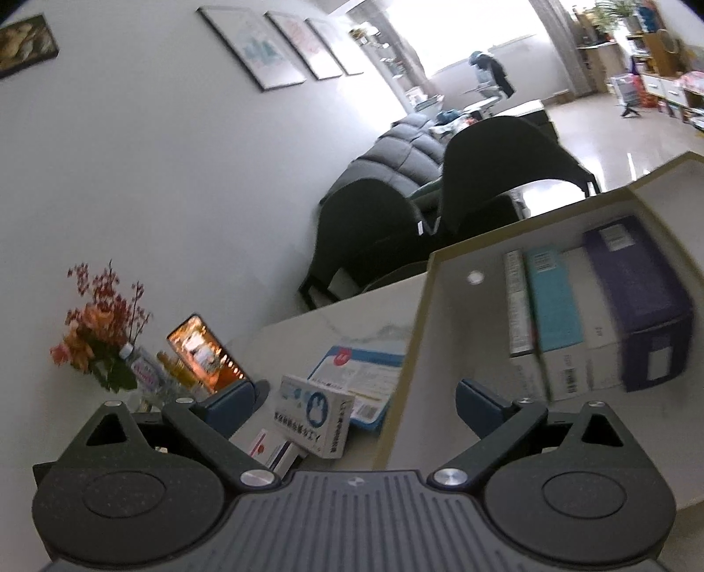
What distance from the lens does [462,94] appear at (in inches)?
137.35

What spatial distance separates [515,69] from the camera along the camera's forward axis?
3.058 metres

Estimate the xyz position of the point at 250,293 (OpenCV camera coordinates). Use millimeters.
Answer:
(-339, -37, 1034)

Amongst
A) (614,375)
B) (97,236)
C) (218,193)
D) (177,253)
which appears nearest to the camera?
(614,375)

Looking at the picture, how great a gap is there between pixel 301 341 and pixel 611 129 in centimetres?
311.1

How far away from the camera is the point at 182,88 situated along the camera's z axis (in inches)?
37.27

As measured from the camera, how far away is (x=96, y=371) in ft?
1.617

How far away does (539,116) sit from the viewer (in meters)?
2.206

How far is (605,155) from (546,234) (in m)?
2.400

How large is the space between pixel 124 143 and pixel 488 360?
1.088m

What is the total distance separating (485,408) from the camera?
0.099 m

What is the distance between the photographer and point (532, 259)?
29.8cm

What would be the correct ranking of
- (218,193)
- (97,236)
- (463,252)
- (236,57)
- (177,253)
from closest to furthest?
(463,252) < (97,236) < (177,253) < (218,193) < (236,57)

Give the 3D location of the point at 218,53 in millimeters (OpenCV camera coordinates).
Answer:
(-657, -1207, 1143)

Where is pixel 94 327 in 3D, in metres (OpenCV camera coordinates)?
(-0.491, 0.043, 0.476)

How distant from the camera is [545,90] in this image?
306.5 cm

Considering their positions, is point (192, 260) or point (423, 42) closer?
point (192, 260)

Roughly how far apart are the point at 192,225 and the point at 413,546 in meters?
1.043

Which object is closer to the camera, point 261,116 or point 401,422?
point 401,422

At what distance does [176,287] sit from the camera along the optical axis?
82.2 cm

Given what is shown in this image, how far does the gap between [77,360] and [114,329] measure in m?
0.111

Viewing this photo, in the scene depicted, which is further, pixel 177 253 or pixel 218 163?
pixel 218 163

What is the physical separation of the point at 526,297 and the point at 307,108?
1.812 metres
